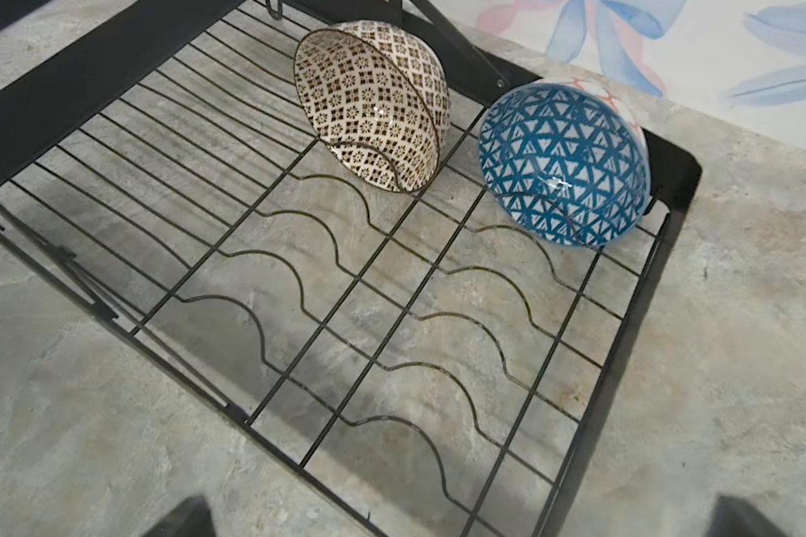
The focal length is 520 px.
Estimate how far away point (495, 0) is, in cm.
48.6
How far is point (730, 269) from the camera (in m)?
0.389
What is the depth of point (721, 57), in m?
0.436
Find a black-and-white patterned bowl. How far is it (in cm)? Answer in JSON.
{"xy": [371, 109], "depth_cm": 39.5}
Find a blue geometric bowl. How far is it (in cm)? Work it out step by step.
Position in the image: (563, 162)
Edge pixels: (511, 90), (623, 234)
Apparent span = sqrt((623 - 511)**2 + (234 - 90)**2) = 182 px
Actual span ~ 11.5 cm
Depth = focal length * actual span / apparent span = 520 * 11.5 / 182 = 32.9 cm
